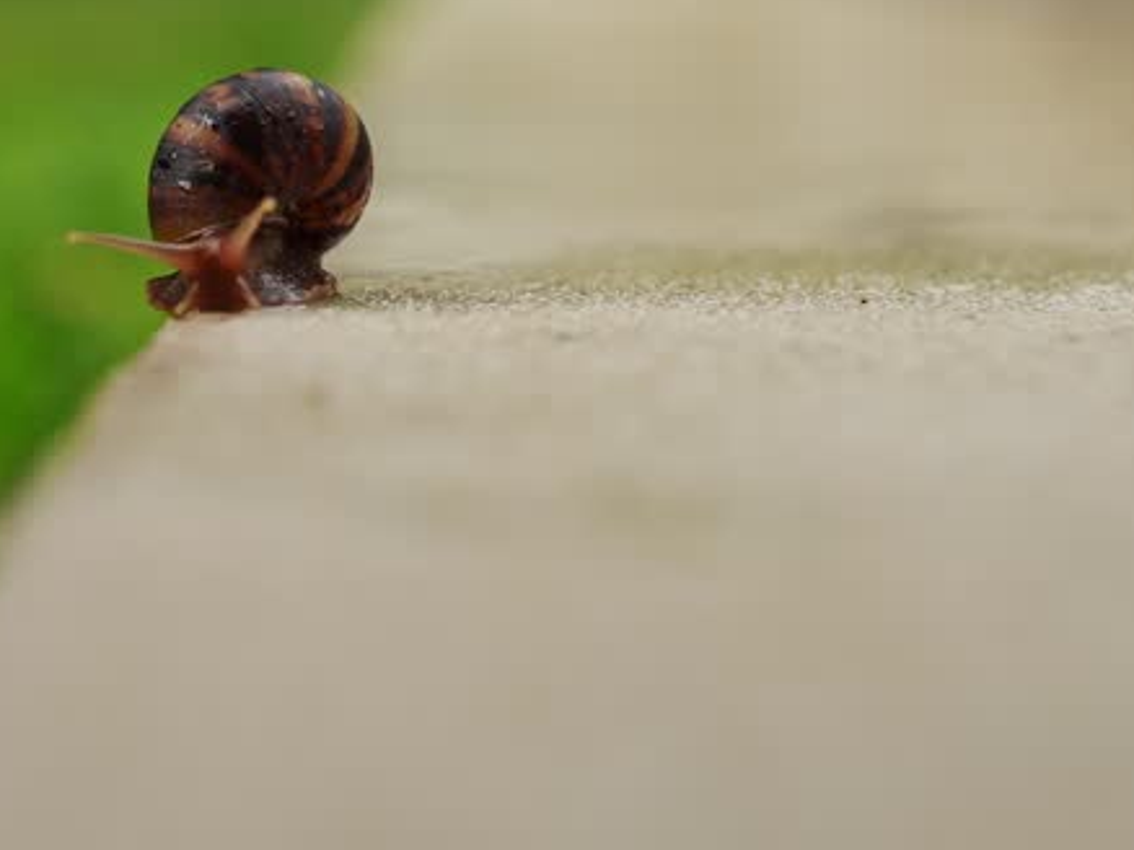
Q: What does the brown spiral shell at pixel <252, 195> measure across? Answer in a sentence.
A: The width of the brown spiral shell at pixel <252, 195> is 3.2 centimeters.
